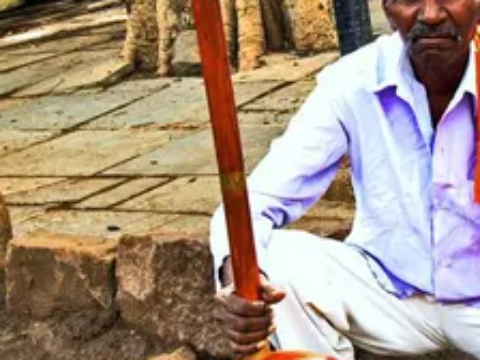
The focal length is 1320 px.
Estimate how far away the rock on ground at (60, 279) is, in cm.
385.2
